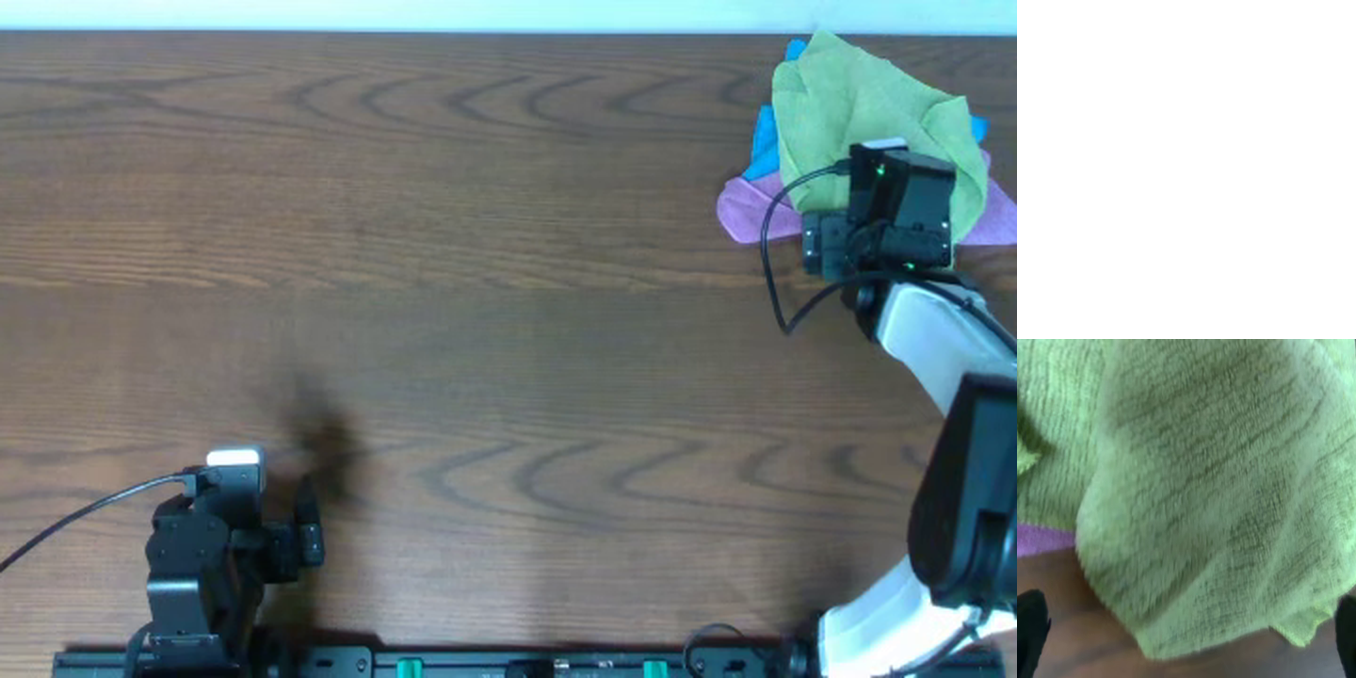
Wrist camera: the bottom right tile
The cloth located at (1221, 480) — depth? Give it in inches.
4.3 inches
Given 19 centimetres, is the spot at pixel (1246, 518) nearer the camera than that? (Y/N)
Y
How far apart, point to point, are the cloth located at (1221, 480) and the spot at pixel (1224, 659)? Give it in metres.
0.115 metres
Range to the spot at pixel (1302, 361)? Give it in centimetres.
11.9 centimetres
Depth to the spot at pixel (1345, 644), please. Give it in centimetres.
8.9 centimetres
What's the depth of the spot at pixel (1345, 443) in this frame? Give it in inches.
4.9 inches
